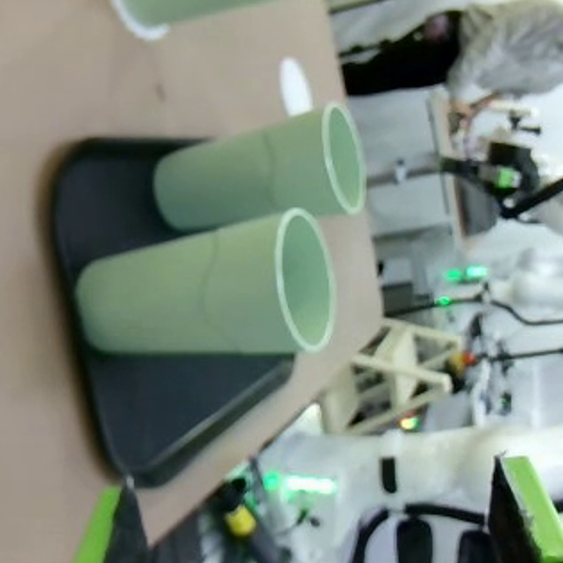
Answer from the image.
### check: width of the cup at [245, 288] < 10 cm? Reply YES or NO.
YES

### Report the longest visible dimension of the cup at [245, 288].
17.2 cm

### i need the depth for the cup at [245, 288]
36.4 cm

